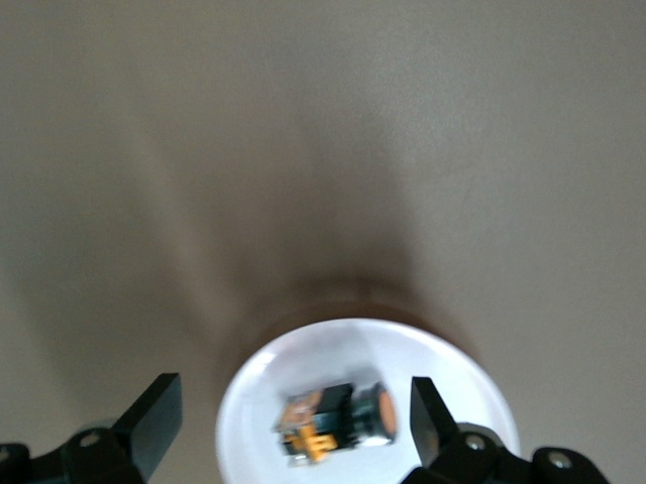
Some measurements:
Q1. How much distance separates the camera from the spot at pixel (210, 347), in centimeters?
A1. ~26.2 cm.

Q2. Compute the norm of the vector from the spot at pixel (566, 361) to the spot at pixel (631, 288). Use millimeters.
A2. ~55 mm.

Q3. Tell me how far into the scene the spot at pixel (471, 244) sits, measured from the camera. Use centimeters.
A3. ~22.7 cm.

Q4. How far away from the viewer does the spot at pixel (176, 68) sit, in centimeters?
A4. ~22.8 cm.

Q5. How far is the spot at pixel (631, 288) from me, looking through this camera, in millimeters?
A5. ~221 mm.

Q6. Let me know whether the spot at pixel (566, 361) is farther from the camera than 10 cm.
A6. Yep.

